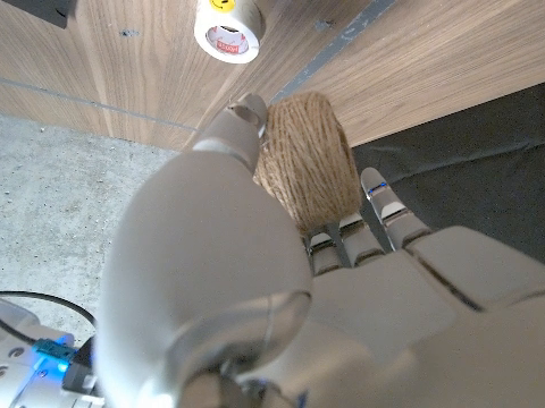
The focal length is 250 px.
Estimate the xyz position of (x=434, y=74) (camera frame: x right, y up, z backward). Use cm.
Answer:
(21.7, 15.9, -32.1)

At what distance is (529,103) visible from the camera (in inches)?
12.35

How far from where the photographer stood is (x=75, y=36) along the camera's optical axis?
0.344 m

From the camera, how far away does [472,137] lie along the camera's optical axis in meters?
0.372

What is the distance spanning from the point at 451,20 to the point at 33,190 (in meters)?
0.868

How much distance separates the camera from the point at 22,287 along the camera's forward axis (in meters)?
0.641

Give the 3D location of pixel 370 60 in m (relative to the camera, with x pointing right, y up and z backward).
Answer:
(0.125, 0.167, -0.313)

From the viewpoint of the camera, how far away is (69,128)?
2.287ft

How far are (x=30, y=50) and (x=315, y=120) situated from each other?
464 millimetres

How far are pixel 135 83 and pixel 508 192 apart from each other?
58.2 centimetres

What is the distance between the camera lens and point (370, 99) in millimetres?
397

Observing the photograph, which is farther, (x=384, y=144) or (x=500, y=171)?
(x=384, y=144)

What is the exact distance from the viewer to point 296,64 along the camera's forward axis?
1.108ft

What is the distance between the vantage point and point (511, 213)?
12.46 inches

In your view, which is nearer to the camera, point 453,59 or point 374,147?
point 453,59

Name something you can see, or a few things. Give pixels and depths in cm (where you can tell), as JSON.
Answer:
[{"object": "tape roll", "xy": [227, 26]}, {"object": "spool", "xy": [304, 158], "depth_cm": 11.7}]

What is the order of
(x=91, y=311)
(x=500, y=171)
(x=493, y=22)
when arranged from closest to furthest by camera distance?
(x=493, y=22), (x=500, y=171), (x=91, y=311)

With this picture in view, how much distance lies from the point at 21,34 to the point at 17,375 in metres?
0.370
